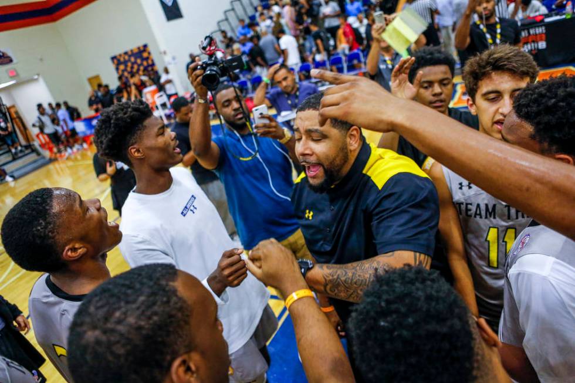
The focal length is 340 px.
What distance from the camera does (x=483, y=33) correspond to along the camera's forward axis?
4395mm

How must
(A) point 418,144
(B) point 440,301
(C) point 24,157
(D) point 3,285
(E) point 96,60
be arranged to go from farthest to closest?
(E) point 96,60 > (C) point 24,157 > (D) point 3,285 > (A) point 418,144 > (B) point 440,301

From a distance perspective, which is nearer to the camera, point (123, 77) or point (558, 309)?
point (558, 309)

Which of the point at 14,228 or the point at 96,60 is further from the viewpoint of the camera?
the point at 96,60

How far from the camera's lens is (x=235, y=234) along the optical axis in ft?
16.1

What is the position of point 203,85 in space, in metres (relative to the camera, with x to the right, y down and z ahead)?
(-0.62, -0.78, 2.50)

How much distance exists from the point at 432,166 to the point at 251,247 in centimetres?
170

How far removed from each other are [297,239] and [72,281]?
180 centimetres

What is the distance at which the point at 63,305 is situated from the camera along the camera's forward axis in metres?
1.46

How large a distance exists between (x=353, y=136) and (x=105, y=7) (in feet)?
62.6

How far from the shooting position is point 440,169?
1.92 m

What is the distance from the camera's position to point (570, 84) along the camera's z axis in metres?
1.20

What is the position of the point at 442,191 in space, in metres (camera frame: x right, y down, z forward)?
(0.87, 0.00, 1.89)

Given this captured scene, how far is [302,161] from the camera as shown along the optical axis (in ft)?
5.94

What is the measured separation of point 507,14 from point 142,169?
694cm

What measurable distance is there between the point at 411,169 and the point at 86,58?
2057 cm

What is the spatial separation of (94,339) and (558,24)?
9247mm

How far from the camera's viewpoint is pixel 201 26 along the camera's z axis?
15.6m

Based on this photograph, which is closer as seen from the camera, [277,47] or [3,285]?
[3,285]

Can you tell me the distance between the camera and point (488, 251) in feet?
6.01

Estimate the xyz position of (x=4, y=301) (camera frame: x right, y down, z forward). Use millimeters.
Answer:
(-2294, 896, 2730)

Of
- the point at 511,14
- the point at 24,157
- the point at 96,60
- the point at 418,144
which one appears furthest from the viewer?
the point at 96,60

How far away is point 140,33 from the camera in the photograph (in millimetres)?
16219
